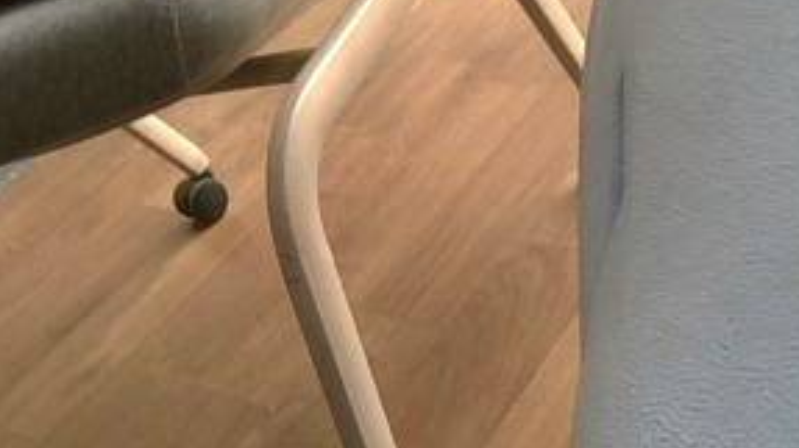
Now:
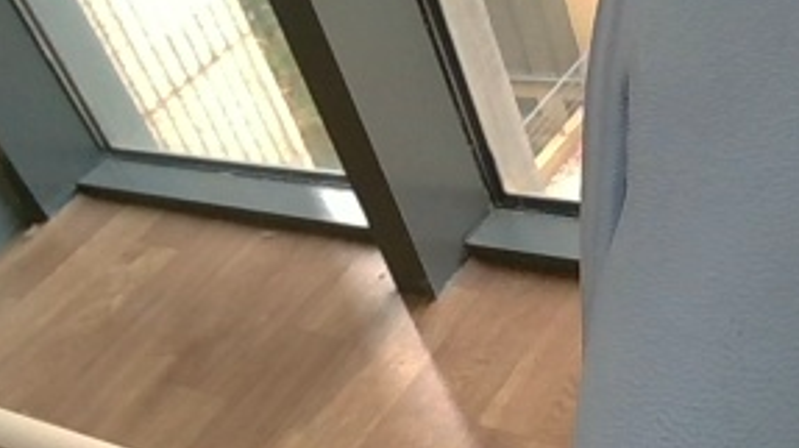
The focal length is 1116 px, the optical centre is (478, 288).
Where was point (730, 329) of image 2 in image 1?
moved
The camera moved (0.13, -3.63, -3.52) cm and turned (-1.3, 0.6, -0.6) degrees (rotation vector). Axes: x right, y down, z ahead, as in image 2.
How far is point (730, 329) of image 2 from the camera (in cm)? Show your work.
Match in image 1: it moved, so can't triangulate
Depth by eye ≈ 7.7 cm
